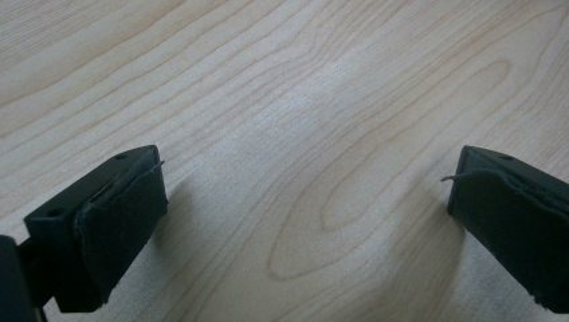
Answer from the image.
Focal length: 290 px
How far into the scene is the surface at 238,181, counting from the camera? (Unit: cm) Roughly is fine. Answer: 10
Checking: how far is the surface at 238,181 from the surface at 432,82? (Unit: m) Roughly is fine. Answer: 0.09
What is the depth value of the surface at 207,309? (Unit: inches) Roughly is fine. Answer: 3
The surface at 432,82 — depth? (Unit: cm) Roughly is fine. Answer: 12
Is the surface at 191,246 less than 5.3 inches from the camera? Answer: yep
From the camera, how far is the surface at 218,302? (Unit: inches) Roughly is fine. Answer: 3
